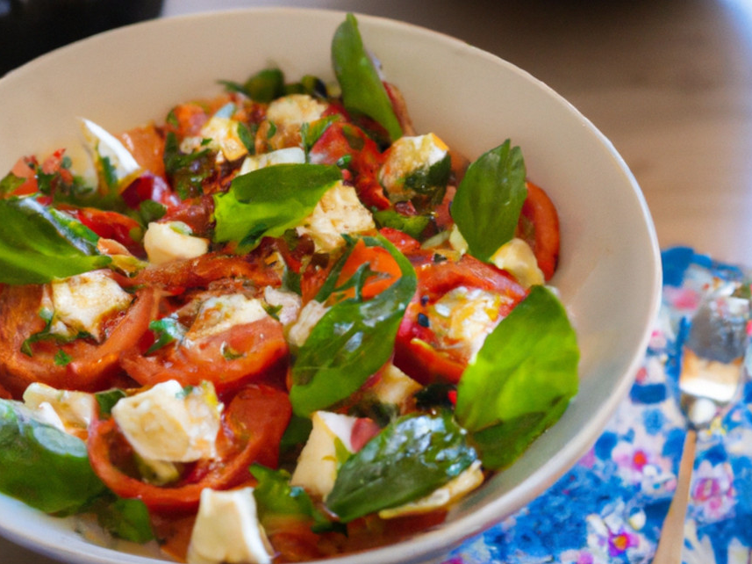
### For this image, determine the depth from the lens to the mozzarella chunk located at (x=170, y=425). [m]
0.437 meters

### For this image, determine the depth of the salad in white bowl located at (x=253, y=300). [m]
0.483 meters

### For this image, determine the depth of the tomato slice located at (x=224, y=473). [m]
0.440 meters

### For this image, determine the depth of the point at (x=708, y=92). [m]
0.629 meters

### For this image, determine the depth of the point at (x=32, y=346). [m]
0.483 meters

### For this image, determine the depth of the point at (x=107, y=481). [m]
0.437 meters

